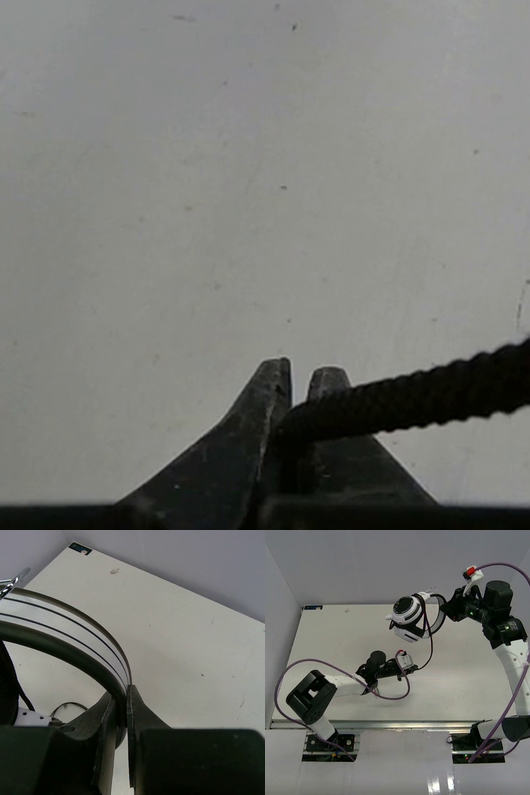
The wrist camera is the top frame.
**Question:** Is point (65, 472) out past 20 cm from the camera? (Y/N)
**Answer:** Y

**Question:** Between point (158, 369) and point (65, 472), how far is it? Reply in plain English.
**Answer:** I'd say 5.4 cm.

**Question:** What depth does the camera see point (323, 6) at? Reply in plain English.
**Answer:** Somewhere near 41.8 cm.

